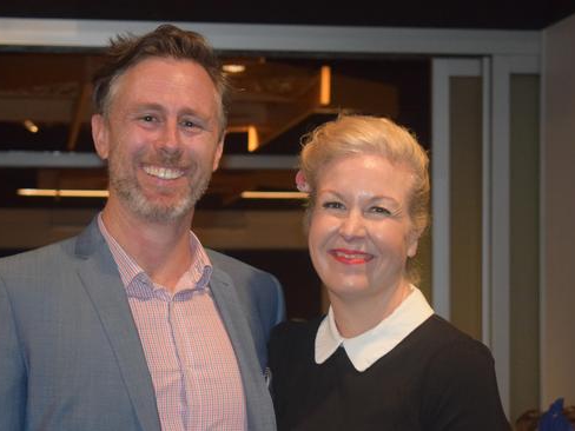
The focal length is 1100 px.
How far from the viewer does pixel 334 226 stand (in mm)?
2234

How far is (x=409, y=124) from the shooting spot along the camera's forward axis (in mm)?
4900

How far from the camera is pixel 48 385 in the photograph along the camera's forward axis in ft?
6.93

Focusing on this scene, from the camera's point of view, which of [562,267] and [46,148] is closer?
[562,267]

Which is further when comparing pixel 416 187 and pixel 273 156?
pixel 273 156

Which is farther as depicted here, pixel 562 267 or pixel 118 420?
pixel 562 267

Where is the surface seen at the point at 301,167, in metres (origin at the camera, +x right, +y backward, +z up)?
(0.03, -2.38, 0.10)

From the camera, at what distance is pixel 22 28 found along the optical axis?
3.96m

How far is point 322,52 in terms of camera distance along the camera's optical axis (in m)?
4.12

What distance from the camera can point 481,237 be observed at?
435 centimetres

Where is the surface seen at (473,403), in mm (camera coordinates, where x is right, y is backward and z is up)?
(348, -2071, -352)

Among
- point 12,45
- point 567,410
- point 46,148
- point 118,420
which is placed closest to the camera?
point 118,420

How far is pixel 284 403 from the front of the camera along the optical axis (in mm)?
2395

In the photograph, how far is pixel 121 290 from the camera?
7.40 feet

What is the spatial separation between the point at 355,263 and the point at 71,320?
0.58 m

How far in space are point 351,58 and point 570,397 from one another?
1.49 meters

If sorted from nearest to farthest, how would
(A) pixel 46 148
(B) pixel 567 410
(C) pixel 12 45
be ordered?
(B) pixel 567 410
(C) pixel 12 45
(A) pixel 46 148

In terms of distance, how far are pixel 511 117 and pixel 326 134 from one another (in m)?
2.16

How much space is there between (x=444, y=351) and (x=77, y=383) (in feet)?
2.36

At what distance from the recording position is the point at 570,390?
4015 millimetres

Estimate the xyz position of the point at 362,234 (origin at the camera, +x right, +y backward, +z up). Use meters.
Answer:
(0.15, -2.20, -0.04)

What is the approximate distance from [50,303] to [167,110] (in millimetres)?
479

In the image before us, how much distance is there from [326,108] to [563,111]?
1.37 metres
